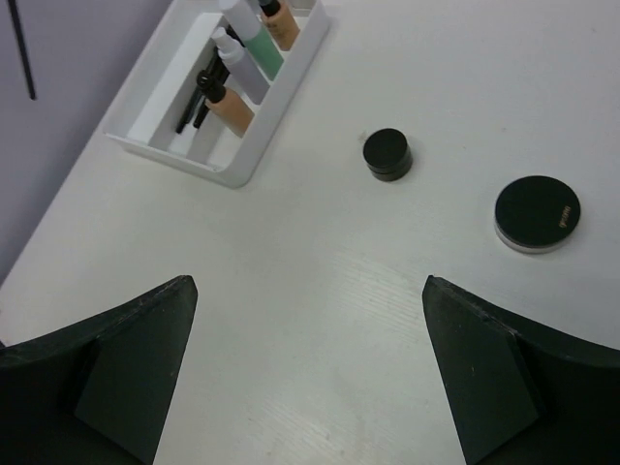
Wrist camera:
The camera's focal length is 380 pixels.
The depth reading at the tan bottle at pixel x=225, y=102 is 0.43m.
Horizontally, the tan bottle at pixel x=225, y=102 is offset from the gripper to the left.
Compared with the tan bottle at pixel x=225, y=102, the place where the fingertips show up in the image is lower.
